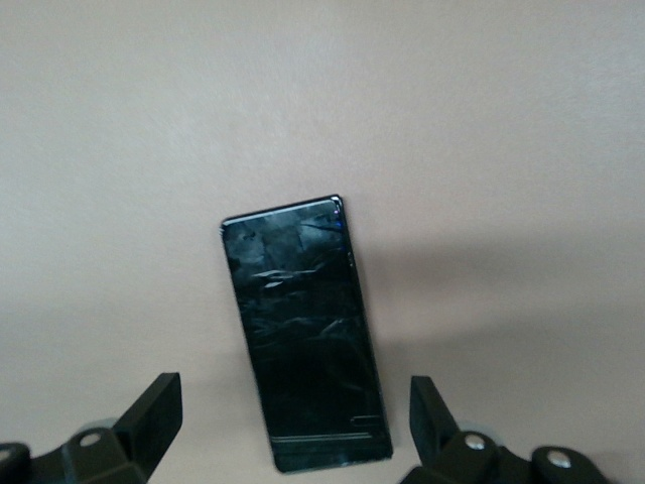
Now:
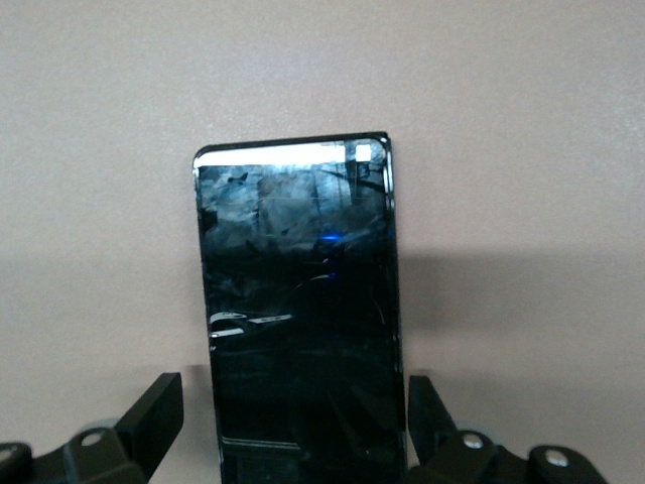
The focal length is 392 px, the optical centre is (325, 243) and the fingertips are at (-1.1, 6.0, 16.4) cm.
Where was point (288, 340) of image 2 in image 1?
[296, 333]
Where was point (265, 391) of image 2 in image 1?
[285, 368]
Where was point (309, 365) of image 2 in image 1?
[311, 347]
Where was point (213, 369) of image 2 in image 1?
[251, 358]
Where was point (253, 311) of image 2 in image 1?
[270, 317]
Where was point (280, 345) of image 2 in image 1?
[291, 336]
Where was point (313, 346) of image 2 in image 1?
[312, 334]
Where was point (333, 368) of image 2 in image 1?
[326, 347]
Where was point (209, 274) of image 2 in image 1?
[240, 298]
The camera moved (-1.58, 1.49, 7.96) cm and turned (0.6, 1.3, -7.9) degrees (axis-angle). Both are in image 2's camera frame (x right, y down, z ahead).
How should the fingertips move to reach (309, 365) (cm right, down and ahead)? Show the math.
Match in image 1: (311, 347)
Lens distortion: small
With the camera's turn undone = (311, 347) rotated by (-0.6, -1.3, 7.9) degrees = (288, 348)
Disparity in x = 288 - 309 = -21 px
Pixels from centre = 288 - 325 = -37 px
Depth = (focal length × move right - pixels from centre × move ahead) / disparity = (392 × (-1.58) - (-37) × 7.96) / (-21) = (-619.36 - (-294.52)) / (-21) = -324.84 / (-21) = 15.5 cm
Right of the camera = (x - centre x) × depth / focal length = (309 - 325) × 15.5 / 392 = -0.6 cm
Down from the camera = (y - centre y) × depth / focal length = (365 - 243) × 15.5 / 392 = 4.8 cm
From the fingertips = (right, down, depth) - fingertips = (-0.6, 4.8, 15.5) - (-1.1, 6.0, 16.4) = (0.5, -1.2, -0.9) cm
Is that point where the fingertips would close? maybe
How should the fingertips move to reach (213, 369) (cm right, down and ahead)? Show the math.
Match in image 1: (251, 358)
Lens distortion: small
With the camera's turn undone = (251, 358) rotated by (-0.6, -1.3, 7.9) degrees = (226, 351)
Disparity in y = 351 - 369 = -18 px
Pixels from centre = 351 - 243 = 108 px
Depth = (focal length × move down - pixels from centre × move ahead) / disparity = (392 × 1.49 - 108 × 7.96) / (-18) = (584.08 - 859.68) / (-18) = -275.6 / (-18) = 15.3 cm
Right of the camera = (x - centre x) × depth / focal length = (213 - 325) × 15.3 / 392 = -4.4 cm
Down from the camera = (y - centre y) × depth / focal length = (369 - 243) × 15.3 / 392 = 4.9 cm
From the fingertips = (right, down, depth) - fingertips = (-4.4, 4.9, 15.3) - (-1.1, 6.0, 16.4) = (-3.3, -1.1, -1.1) cm
Is that point where the fingertips would close? maybe
